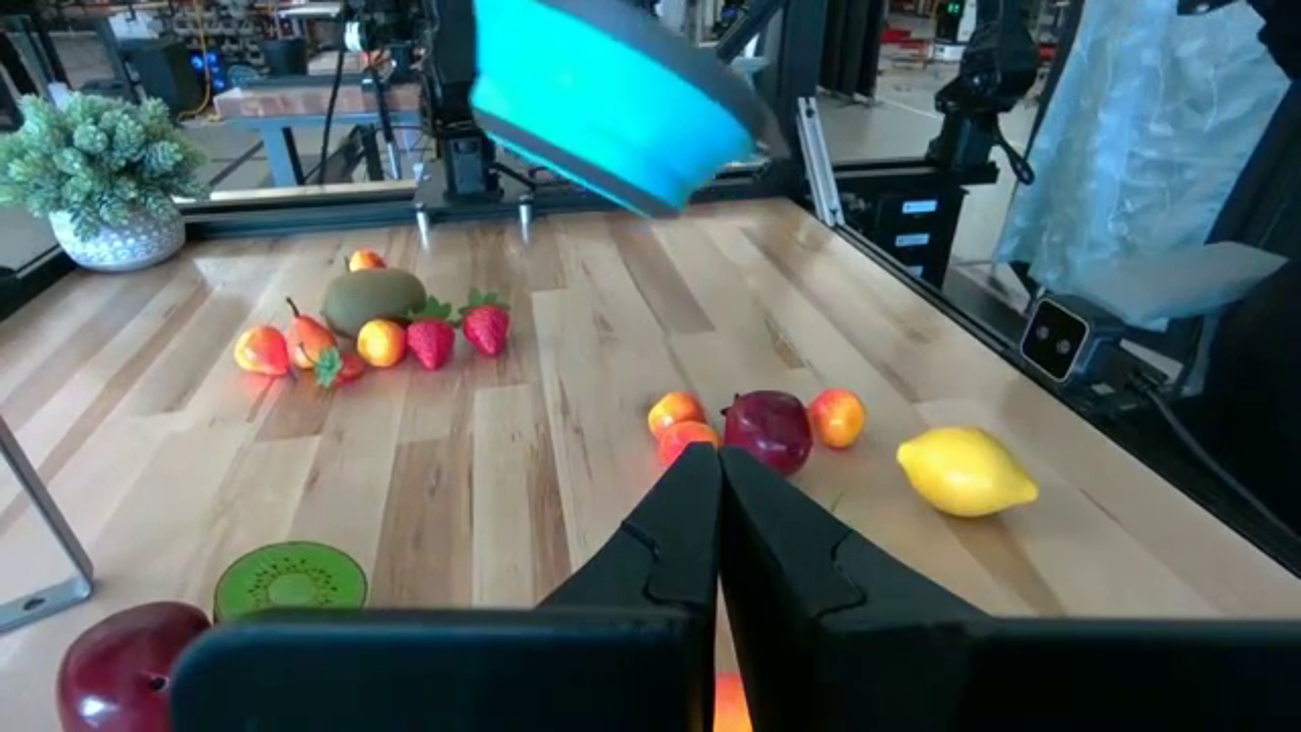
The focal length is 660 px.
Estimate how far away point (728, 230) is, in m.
0.701
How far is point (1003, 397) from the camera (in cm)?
42.2
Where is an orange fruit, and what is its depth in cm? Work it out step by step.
Pixel: (838, 413)
Endpoints: (817, 398), (856, 436)
Size in pixels = √((856 - 817)² + (436 - 398)²) = 54 px
Real size ≈ 3.0 cm
Distance from the camera = focal length · real size / size in pixels = 660 · 3.0 / 54 = 36.7 cm
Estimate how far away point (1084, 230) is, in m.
2.172
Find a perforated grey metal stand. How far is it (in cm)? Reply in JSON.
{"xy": [55, 598], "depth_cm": 28.6}
